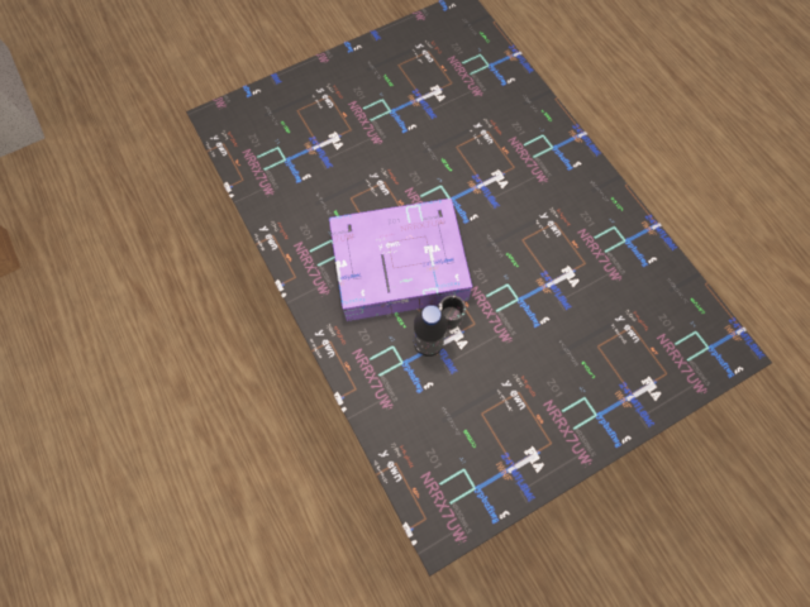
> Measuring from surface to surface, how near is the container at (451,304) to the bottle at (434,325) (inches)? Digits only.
0.5
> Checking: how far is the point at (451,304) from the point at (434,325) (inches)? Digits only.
6.0
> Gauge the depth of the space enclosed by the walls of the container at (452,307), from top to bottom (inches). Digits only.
2.1
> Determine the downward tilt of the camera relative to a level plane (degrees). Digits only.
69
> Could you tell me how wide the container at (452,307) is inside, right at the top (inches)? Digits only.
1.7
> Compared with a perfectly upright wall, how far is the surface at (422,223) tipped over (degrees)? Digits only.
90
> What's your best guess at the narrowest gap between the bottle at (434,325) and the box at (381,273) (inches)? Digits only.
1.6
